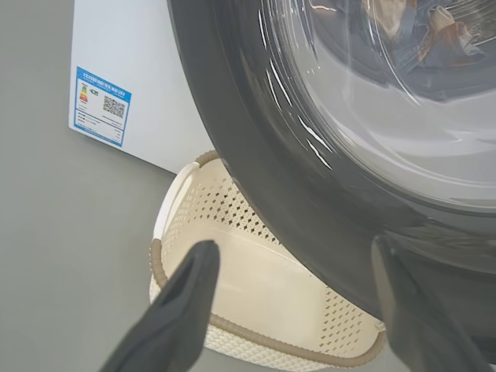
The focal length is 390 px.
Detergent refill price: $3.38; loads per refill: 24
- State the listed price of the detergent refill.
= $3.38
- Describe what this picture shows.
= A wrist-camera view of a white appliance with a large round dark-rimmed door, likely a washing machine, with a cream perforated basket beside it and dark gripper fingers in the foreground.
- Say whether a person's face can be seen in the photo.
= No, no face is visible.
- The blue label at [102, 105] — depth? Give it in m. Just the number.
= 0.478
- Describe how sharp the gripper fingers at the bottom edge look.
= Blurry and out of focus.
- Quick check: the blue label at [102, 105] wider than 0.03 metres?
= yes
